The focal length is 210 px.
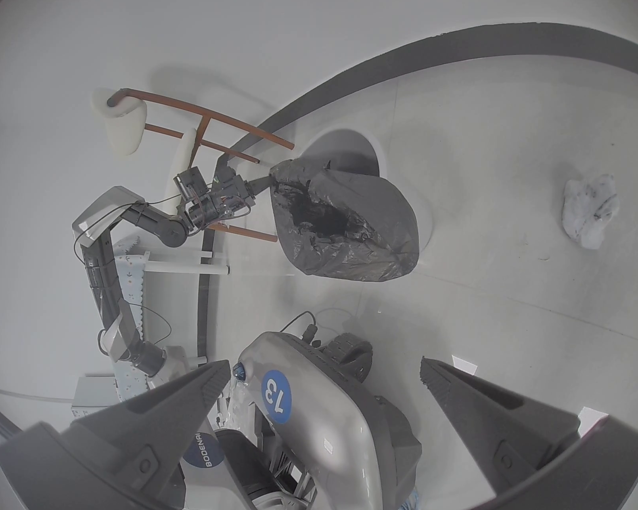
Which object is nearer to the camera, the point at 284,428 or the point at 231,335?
the point at 284,428

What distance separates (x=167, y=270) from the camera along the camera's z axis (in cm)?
100.3

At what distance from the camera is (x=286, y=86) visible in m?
0.604

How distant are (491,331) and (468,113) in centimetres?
42.7

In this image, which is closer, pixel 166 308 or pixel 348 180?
pixel 348 180

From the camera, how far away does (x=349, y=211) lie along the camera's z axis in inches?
8.69

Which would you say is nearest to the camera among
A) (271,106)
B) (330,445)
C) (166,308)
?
(330,445)

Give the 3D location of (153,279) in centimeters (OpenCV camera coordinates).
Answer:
(-127.8, 18.3, 132.5)

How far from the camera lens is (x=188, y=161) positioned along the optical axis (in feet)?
1.890

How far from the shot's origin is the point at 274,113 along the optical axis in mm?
795

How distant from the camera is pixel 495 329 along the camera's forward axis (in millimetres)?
271

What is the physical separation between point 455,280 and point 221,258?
1443 millimetres

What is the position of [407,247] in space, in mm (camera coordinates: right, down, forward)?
(95, -8, 209)

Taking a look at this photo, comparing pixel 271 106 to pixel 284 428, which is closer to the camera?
pixel 284 428

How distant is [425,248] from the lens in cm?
39.3

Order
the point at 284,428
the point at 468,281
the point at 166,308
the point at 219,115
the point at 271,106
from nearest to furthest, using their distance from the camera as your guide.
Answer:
1. the point at 284,428
2. the point at 468,281
3. the point at 219,115
4. the point at 271,106
5. the point at 166,308

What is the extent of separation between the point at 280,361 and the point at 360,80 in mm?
765

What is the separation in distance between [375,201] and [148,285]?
1.774 m

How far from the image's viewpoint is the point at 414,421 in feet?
1.122

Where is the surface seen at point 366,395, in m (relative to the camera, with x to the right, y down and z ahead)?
(0.072, 0.216, 0.273)

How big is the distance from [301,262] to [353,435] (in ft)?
0.830

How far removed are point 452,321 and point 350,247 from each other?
0.272 meters

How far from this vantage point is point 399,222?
208 millimetres
